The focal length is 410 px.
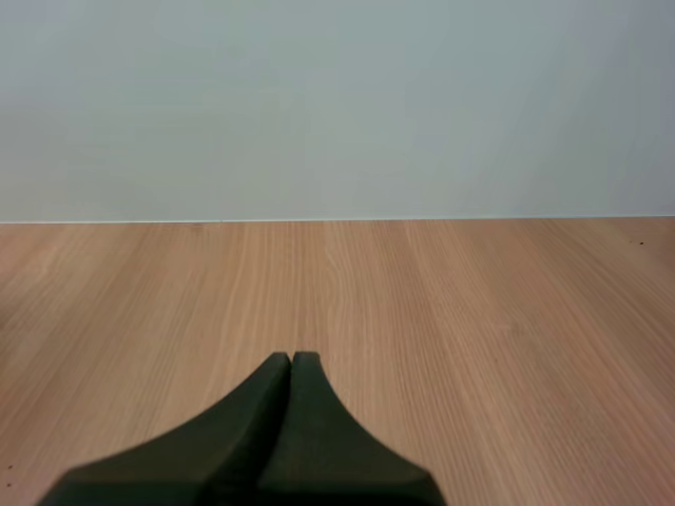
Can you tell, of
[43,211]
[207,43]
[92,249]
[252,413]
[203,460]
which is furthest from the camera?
[43,211]

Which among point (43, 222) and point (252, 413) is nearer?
point (252, 413)

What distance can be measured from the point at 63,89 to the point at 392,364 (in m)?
0.35

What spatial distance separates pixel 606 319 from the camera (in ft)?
1.05

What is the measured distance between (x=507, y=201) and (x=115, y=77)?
39.1 centimetres

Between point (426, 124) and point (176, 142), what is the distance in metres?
0.23

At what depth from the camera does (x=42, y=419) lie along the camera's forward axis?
0.24 meters

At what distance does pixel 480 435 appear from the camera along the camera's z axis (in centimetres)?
23.7

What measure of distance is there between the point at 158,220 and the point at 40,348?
0.17 meters

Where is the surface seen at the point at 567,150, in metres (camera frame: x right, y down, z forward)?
(0.227, -0.107, 0.404)

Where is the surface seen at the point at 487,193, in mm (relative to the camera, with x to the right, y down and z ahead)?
(155, -67, 428)

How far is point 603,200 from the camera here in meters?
0.44

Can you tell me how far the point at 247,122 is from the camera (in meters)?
0.37

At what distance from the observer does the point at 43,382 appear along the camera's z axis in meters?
0.26

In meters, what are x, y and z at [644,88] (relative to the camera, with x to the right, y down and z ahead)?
(0.281, -0.156, 0.373)

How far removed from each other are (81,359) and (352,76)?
303mm

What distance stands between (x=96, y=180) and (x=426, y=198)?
0.33 metres

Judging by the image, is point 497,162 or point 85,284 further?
point 497,162

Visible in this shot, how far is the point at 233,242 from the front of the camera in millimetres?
397

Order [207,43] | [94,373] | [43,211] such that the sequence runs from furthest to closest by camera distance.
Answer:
[43,211] → [207,43] → [94,373]

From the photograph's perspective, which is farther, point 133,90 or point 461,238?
point 461,238

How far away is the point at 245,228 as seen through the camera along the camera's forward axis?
1.373 feet

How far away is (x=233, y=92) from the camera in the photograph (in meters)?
0.35
